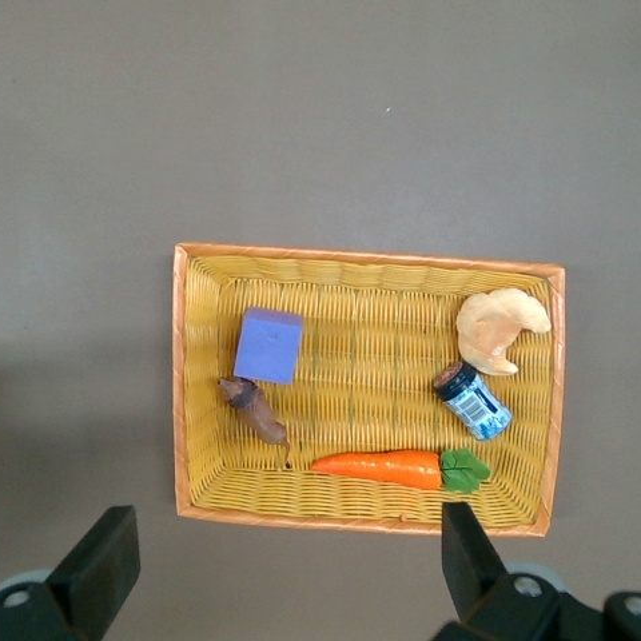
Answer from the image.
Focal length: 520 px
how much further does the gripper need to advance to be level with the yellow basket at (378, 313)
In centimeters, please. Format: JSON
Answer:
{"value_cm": 41.9}
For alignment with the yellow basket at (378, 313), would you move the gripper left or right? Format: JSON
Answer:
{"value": "right"}
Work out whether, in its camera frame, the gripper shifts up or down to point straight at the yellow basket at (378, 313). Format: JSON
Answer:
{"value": "up"}
